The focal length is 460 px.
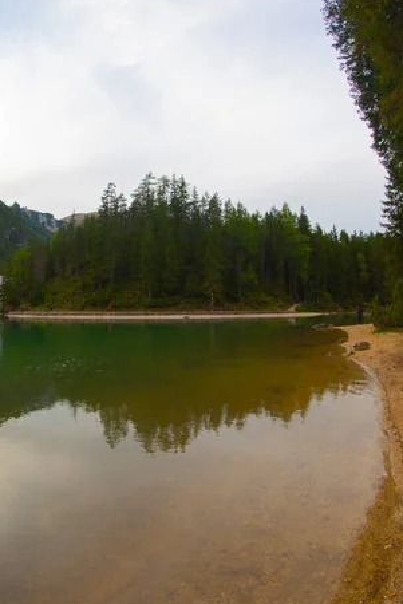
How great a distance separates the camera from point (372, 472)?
10.1 metres

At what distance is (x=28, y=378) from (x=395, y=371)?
63.3 ft

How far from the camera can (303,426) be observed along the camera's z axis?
1405 cm

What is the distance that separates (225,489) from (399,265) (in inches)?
1736

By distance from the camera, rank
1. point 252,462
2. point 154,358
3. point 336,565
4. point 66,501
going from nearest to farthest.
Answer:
point 336,565 → point 66,501 → point 252,462 → point 154,358

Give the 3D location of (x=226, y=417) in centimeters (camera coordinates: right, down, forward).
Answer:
(84, 389, 1539)

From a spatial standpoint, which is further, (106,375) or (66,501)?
(106,375)

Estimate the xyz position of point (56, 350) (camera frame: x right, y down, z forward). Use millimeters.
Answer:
(-12867, 4312, 39919)

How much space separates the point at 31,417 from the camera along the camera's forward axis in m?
16.3

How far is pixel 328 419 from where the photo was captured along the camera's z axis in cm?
1486

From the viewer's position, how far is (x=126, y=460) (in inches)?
452

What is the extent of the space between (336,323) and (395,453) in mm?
61892

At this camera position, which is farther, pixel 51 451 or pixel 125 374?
pixel 125 374

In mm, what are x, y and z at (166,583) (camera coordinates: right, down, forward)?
(-485, 3884, 6227)

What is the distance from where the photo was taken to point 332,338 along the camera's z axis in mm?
45538

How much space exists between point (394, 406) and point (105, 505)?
437 inches

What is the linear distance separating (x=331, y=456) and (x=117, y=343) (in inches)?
1385

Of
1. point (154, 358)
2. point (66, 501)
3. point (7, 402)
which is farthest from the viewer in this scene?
point (154, 358)

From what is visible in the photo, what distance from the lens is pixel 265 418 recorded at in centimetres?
1516

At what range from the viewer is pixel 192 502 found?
29.1 ft

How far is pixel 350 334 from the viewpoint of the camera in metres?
45.7

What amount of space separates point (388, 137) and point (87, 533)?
22.6 m

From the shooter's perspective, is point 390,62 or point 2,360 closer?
point 390,62
